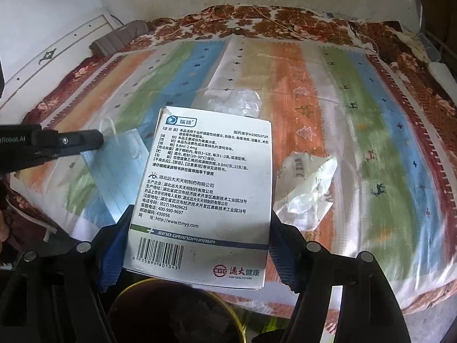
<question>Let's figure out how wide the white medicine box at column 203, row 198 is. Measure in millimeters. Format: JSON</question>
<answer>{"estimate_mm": 69}</answer>
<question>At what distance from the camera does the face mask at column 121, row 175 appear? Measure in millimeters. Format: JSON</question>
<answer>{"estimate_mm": 164}</answer>
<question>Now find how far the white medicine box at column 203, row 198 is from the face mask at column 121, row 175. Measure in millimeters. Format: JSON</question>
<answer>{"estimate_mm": 94}</answer>
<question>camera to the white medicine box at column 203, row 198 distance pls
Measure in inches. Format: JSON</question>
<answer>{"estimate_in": 3.9}</answer>
